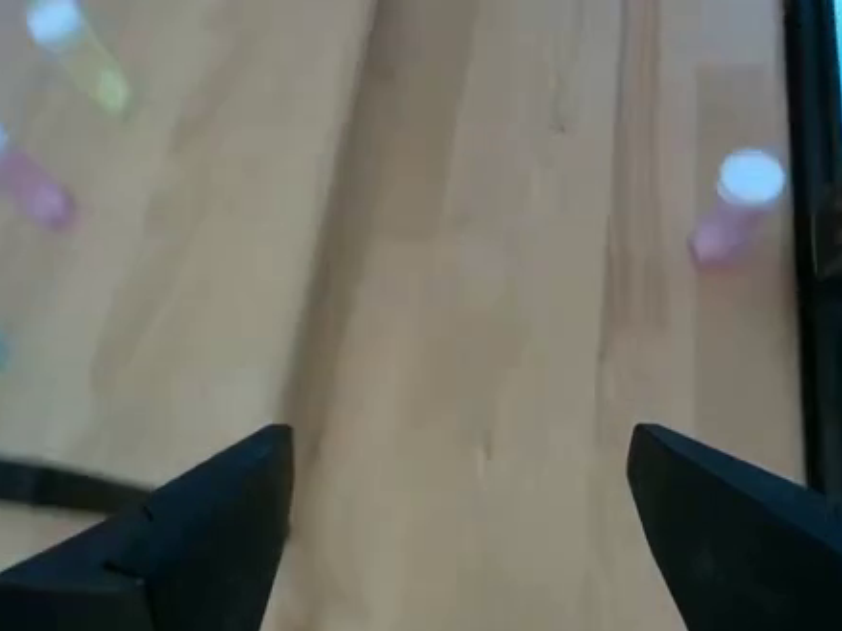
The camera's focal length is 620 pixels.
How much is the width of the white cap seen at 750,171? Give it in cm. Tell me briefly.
2.8 centimetres, roughly.
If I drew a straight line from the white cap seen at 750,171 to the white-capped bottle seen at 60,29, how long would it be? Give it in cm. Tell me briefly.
Around 34.2 centimetres, point to point.
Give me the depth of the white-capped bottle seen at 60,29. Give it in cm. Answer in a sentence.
I'd estimate 31.1 centimetres.
